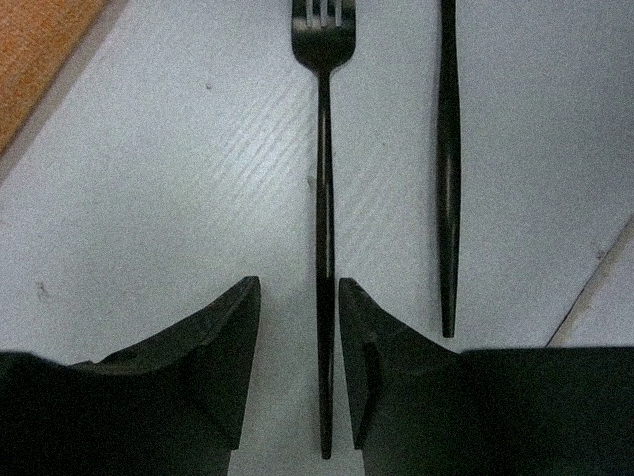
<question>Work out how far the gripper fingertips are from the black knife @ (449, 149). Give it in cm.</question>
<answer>8 centimetres</answer>
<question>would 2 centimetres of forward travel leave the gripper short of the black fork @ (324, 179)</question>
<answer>Yes</answer>
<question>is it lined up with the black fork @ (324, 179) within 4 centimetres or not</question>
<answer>Yes</answer>
